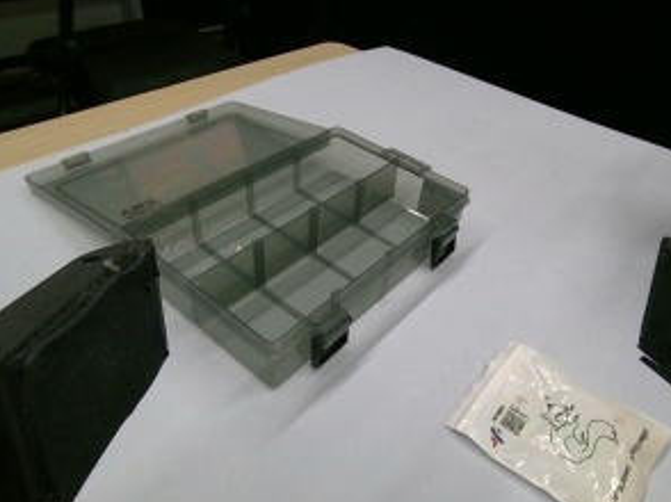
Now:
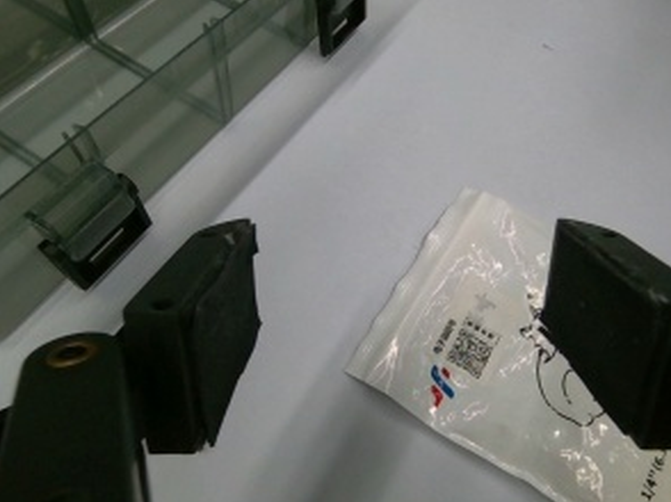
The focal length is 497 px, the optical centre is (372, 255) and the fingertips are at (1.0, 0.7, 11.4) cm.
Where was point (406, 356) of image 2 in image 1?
[477, 420]
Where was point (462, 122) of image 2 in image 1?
[508, 307]
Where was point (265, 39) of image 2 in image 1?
[405, 259]
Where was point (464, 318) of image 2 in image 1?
[509, 406]
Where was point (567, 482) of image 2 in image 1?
[570, 492]
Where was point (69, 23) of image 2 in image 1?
[307, 246]
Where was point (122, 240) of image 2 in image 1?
[336, 346]
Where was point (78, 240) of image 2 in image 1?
[328, 339]
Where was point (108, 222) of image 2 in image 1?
[338, 333]
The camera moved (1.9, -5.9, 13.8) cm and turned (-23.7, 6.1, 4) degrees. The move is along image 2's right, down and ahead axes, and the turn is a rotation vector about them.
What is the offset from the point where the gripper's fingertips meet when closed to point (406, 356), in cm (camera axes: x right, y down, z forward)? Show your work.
Match in image 1: (477, 420)
Lens distortion: small
Without the rotation = (477, 420) rotated by (23.7, -6.1, -4) degrees = (422, 202)
Disparity in y = 202 − 356 = -154 px
Pixels from centre = 202 − 255 = -53 px
Depth = (focal length × move down − pixels from centre × move ahead) / disparity = (497 × (-5.9) − (-53) × 13.8) / (-154) = (-2932.3 − (-731.4)) / (-154) = -2200.9 / (-154) = 14.3 cm
Right of the camera = (x − centre x) × depth / focal length = (406 − 372) × 14.3 / 497 = 1.0 cm
Down from the camera = (y − centre y) × depth / focal length = (356 − 255) × 14.3 / 497 = 2.9 cm
Offset = (right, down, depth) − fingertips = (1.0, 2.9, 14.3) − (1.0, 0.7, 11.4) = (0.0, 2.2, 2.9) cm
Between the fingers? no
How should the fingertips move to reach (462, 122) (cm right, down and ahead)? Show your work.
Match in image 1: (508, 307)
Lens distortion: small
Without the rotation = (508, 307) rotated by (23.7, -6.1, -4) degrees = (453, 89)
Disparity in y = 89 − 122 = -33 px
Pixels from centre = 89 − 255 = -166 px
Depth = (focal length × move down − pixels from centre × move ahead) / disparity = (497 × (-5.9) − (-166) × 13.8) / (-33) = (-2932.3 − (-2290.8)) / (-33) = -641.5 / (-33) = 19.4 cm
Right of the camera = (x − centre x) × depth / focal length = (462 − 372) × 19.4 / 497 = 3.5 cm
Down from the camera = (y − centre y) × depth / focal length = (122 − 255) × 19.4 / 497 = -5.2 cm
Offset = (right, down, depth) − fingertips = (3.5, -5.2, 19.4) − (1.0, 0.7, 11.4) = (2.5, -5.9, 8.0) cm
Between the fingers? no
